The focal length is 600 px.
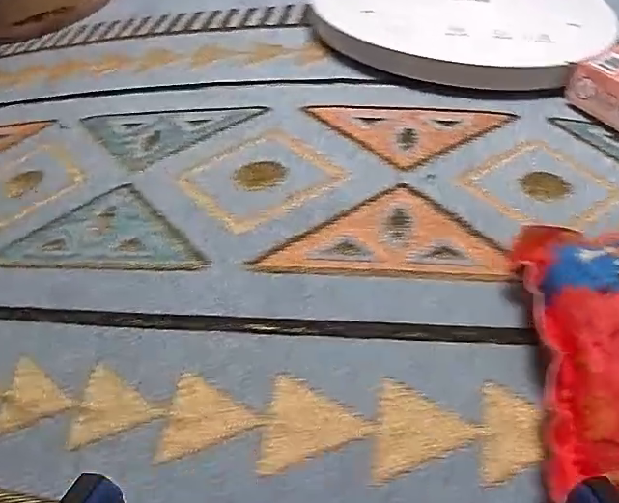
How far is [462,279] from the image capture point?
0.560 feet

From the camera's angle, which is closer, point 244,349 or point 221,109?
point 244,349

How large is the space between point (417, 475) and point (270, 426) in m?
0.038

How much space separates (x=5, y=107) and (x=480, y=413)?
10.51 inches

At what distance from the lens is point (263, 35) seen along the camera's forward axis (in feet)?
0.958

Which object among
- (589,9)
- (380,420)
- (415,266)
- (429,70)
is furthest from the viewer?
(589,9)

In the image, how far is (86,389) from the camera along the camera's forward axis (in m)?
0.154

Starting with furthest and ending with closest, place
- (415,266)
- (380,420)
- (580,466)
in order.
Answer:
1. (415,266)
2. (380,420)
3. (580,466)

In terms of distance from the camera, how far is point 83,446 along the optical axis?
141mm

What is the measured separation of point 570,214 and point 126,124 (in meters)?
0.181

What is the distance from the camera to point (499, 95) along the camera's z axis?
24.0 cm

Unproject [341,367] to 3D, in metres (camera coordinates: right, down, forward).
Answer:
(0.008, 0.030, 0.153)

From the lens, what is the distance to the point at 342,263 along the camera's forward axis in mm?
178

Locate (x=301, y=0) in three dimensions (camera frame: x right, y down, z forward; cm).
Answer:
(-0.6, -14.4, 32.0)

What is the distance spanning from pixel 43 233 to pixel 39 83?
0.129 meters

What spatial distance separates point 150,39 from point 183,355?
0.212 m

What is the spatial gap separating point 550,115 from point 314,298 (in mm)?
134

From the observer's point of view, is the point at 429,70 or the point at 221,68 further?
the point at 221,68

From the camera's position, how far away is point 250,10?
0.316 m

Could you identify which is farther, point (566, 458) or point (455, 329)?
point (455, 329)

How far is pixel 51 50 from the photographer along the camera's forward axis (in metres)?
0.314

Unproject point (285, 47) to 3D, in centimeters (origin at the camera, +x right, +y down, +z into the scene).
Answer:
(-1.2, -10.0, 27.9)

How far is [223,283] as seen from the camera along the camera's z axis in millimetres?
176
